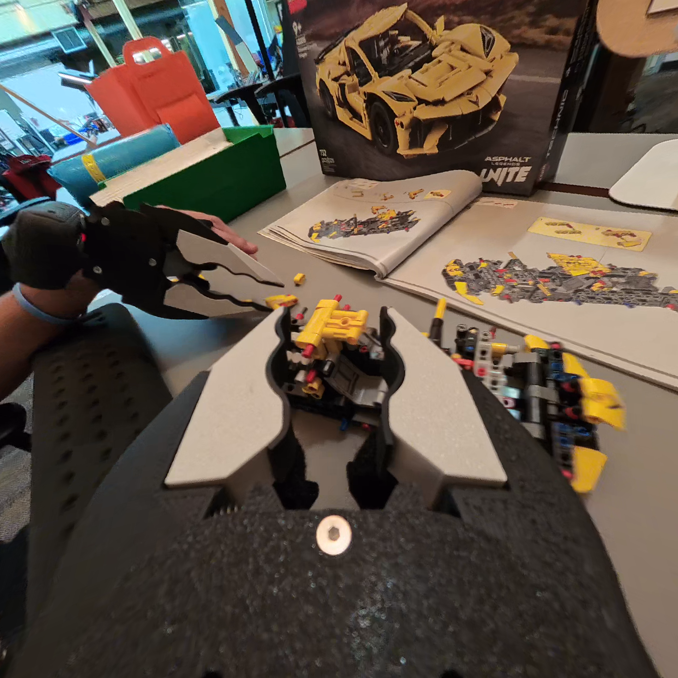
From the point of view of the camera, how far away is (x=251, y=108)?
1394 millimetres

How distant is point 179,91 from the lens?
1.089 m

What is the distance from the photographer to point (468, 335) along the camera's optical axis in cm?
19.8

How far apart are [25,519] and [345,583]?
1586mm

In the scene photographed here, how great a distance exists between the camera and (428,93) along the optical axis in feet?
1.132

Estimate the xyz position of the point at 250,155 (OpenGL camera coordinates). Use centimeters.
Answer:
(-15.1, 31.5, -48.9)

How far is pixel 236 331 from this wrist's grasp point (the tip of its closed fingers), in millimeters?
189

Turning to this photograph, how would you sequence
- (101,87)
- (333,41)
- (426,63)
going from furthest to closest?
(101,87), (333,41), (426,63)

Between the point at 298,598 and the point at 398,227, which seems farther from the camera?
the point at 398,227

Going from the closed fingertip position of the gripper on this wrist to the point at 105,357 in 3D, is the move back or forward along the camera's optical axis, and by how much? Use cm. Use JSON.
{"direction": "forward", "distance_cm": 13.7}

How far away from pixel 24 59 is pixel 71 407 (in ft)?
21.839

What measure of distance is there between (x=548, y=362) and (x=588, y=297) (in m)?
0.094

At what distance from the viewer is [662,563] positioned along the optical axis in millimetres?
124

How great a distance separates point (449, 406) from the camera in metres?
0.080

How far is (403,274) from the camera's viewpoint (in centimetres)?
29.3

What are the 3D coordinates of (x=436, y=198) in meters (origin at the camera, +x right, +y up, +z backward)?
(0.116, 0.166, -0.337)

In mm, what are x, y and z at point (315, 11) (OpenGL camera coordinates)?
(-31, 440, -382)

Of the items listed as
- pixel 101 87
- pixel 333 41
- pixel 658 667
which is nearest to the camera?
pixel 658 667

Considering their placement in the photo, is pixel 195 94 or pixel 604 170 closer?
pixel 604 170

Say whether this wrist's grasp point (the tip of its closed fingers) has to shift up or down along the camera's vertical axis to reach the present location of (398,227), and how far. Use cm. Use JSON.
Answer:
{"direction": "up", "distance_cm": 11.6}

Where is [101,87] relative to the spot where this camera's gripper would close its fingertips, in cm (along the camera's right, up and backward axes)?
(-90.4, 94.2, -93.0)

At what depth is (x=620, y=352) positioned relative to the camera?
18.8 centimetres

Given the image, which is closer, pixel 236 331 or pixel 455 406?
pixel 455 406

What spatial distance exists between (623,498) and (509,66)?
14.78 inches

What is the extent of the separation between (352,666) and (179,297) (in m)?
0.284

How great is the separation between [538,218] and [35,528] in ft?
1.591

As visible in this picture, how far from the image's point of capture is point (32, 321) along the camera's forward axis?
1.029 feet
